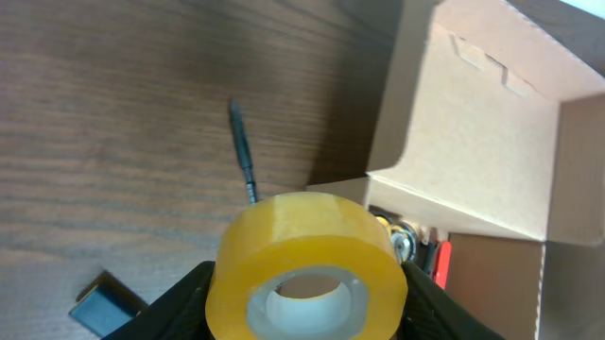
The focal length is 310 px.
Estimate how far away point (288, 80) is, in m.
0.29
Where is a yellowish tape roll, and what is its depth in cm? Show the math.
Pixel: (305, 234)
Edge pixels: (216, 266), (399, 266)
Size in pixels = 399 - 216 = 183 px
Physical size ≈ 4.5 cm
Depth = focal length × physical size / size in pixels = 310 × 4.5 / 183 = 7.6 cm
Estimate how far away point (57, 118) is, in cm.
21.2
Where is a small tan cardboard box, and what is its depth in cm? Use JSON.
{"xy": [488, 154], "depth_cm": 24.0}
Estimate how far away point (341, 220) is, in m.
0.08
